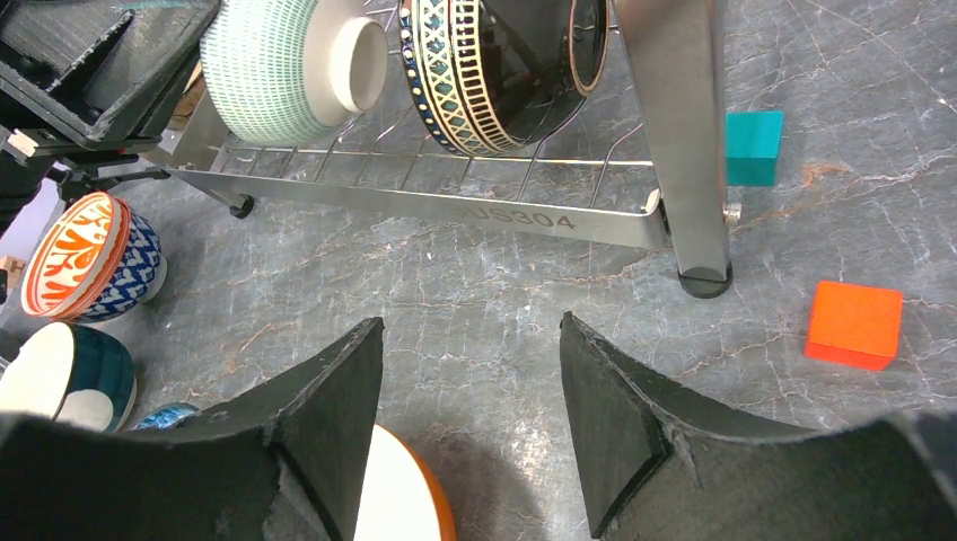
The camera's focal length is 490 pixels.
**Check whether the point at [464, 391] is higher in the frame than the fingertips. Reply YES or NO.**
NO

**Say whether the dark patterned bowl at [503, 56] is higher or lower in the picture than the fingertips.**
higher

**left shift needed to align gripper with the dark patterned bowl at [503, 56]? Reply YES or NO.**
NO

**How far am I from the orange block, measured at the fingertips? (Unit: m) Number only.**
0.143

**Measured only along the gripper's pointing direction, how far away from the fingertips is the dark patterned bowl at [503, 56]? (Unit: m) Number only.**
0.103

